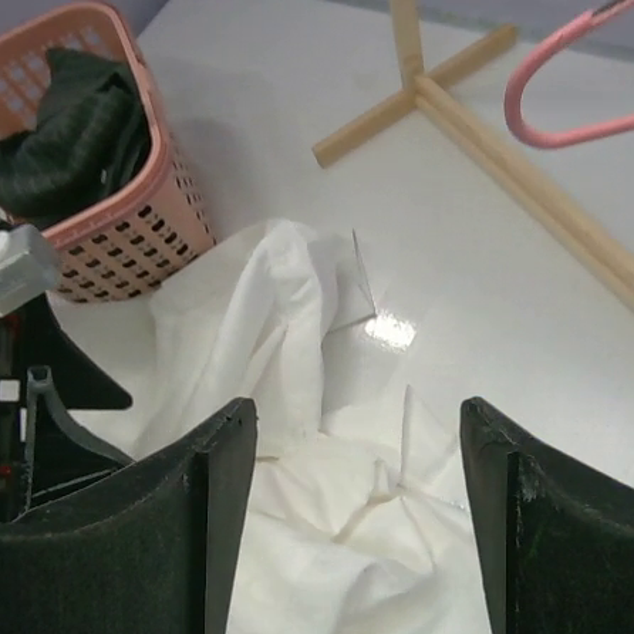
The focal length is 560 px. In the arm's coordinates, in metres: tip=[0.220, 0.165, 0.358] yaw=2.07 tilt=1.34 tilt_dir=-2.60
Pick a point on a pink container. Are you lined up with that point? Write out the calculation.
Pink container: at (122, 245)
Where the gripper would land if it went straight down: (449, 542)
Error right in the picture ≈ -0.256 m
Error up in the picture ≈ 0.242 m
Picture right, in the arm's axes = (cos(yaw), sin(yaw)) = (cos(2.07), sin(2.07)) = (-0.479, 0.878)
Picture up, in the arm's axes = (-sin(yaw), cos(yaw)) = (-0.878, -0.479)
Move = error right × picture right + error up × picture up = -0.256 × (-0.479, 0.878) + 0.242 × (-0.878, -0.479) = (-0.090, -0.341) m
New position = tip + move = (0.220, 0.165) + (-0.090, -0.341) = (0.130, -0.176) m
Distance to move = √((-0.090)² + (-0.341)²) = 0.353 m
Lined up (within 0.02 m)? 0.353 ≥ 0.02, so no
